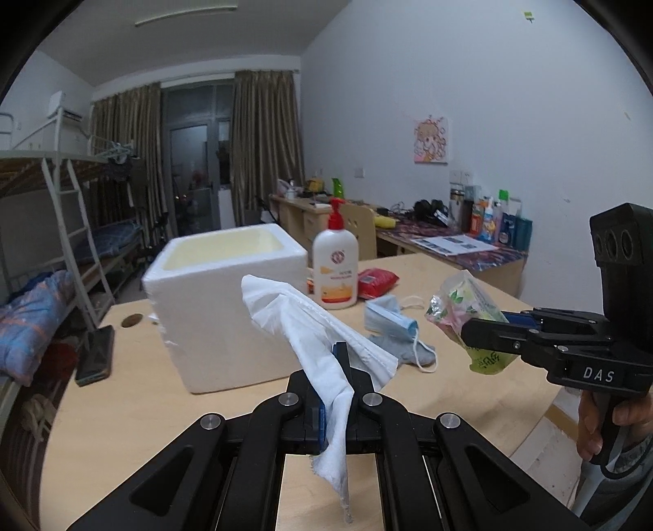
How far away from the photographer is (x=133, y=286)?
231.7cm

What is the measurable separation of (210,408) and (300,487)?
145mm

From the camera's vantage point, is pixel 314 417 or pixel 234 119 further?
pixel 234 119

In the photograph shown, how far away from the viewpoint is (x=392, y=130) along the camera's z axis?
160.4cm

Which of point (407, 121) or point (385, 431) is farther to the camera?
point (407, 121)

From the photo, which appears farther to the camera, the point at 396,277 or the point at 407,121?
the point at 407,121

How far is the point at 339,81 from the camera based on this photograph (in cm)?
205.5

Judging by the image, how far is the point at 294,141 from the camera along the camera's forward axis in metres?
3.300

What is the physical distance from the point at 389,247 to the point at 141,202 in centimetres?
326.6

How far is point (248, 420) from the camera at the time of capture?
7.5cm

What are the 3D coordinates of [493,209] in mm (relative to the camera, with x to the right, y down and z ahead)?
(800, -363, 986)

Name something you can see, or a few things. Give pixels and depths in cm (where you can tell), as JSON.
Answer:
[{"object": "open white foam box", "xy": [229, 302], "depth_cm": 23.9}, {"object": "red packet", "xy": [376, 282], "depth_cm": 49.2}, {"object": "white cloth", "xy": [310, 327], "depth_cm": 12.3}, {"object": "phone", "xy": [96, 355]}, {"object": "wooden table", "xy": [123, 409]}, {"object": "lotion pump bottle", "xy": [336, 266], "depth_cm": 42.9}]

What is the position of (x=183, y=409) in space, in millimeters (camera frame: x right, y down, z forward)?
(-176, 152, 242)

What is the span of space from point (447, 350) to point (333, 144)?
8.944ft

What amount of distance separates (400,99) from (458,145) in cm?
65.7

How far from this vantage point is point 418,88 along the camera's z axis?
3.981 feet

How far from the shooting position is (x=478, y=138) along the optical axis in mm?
990

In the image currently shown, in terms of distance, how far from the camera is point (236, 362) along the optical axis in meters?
0.269
